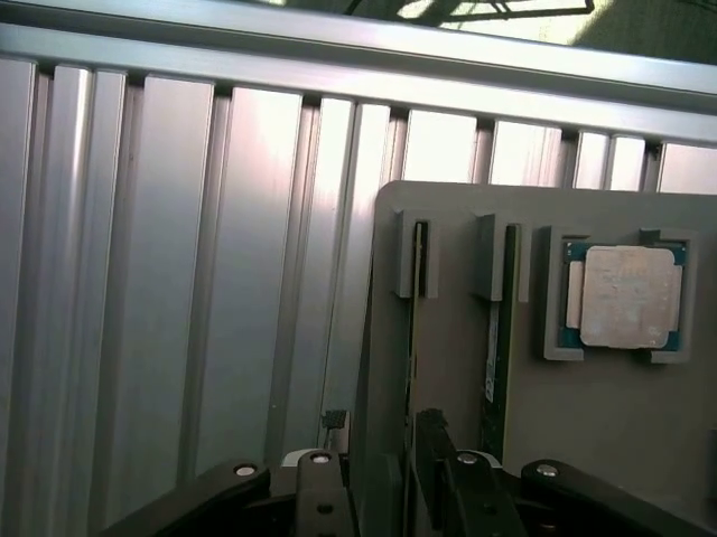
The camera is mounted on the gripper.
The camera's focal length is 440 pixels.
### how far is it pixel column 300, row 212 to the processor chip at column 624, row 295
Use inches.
Estimated: 5.7 inches.

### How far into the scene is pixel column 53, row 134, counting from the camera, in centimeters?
I'd estimate 20.0 centimeters.

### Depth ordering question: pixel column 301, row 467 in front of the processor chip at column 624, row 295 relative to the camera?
yes

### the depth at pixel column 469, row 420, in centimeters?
Approximately 19.8 centimeters.

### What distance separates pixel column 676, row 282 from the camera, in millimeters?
Somewhere near 185 millimeters.

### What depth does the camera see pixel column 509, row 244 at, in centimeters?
It's roughly 17.4 centimeters from the lens.

